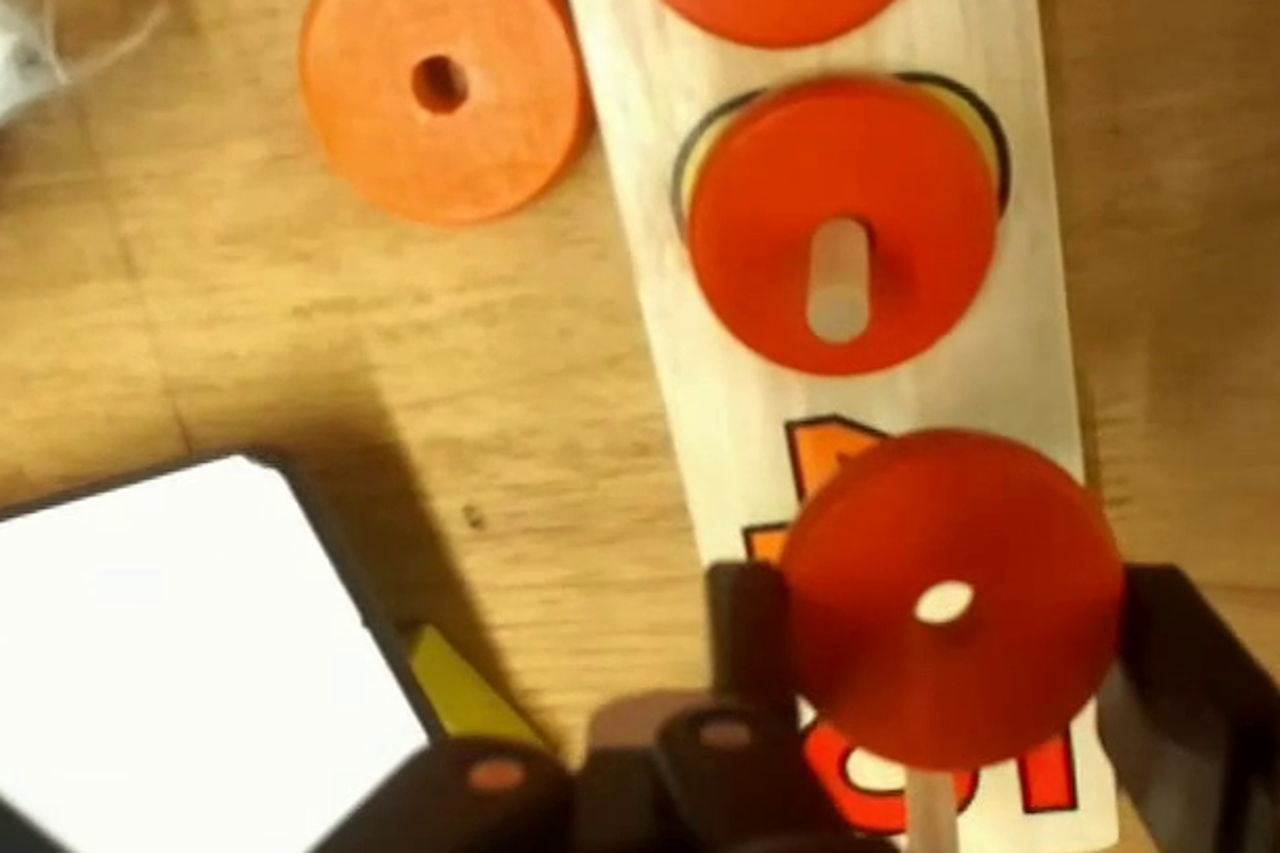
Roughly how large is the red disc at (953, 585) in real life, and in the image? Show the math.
Actual span ≈ 3.5 cm
Edges: (934, 430), (977, 769)
Span in the image = √((977 − 934)² + (769 − 430)²) = 342 px
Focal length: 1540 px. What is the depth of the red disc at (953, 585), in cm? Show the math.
Distance = focal length × actual span / span in the image = 1540 × 3.5 / 342 = 15.8 cm
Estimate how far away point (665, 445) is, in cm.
22.1
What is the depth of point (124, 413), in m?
0.226
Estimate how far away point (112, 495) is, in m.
0.204
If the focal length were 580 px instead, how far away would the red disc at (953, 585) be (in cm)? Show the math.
Distance = focal length × actual span / span in the image = 580 × 3.5 / 342 = 5.9 cm
